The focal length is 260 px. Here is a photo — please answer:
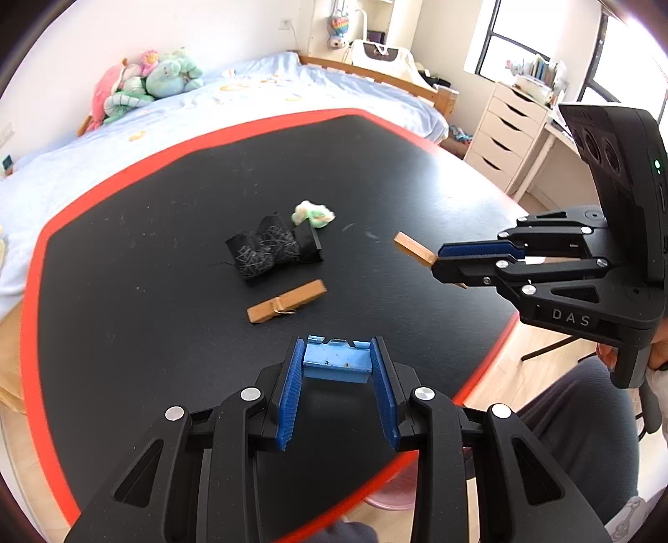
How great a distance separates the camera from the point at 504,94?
2.879 feet

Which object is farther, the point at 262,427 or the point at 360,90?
the point at 360,90

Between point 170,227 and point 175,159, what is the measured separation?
0.170 metres

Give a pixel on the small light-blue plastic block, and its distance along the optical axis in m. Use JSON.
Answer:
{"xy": [336, 360], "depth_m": 0.112}

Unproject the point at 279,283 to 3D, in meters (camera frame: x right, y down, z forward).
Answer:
(-0.047, 0.000, 0.206)

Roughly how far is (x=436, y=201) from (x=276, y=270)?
0.730 feet

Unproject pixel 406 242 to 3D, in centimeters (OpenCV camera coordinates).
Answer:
(4.7, -2.7, 16.6)

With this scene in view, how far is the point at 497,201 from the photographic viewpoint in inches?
13.42

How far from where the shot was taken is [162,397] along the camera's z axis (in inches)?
5.44

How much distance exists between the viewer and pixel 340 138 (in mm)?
381

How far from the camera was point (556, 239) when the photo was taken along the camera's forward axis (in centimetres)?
11.8

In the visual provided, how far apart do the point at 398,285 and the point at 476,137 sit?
150.9 centimetres

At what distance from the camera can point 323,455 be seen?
0.136 metres

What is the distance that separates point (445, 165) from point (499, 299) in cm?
26.6

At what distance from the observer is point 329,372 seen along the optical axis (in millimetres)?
112

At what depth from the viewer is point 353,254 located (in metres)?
0.234

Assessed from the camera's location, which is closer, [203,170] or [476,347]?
[476,347]

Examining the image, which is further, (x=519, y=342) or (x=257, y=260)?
(x=519, y=342)
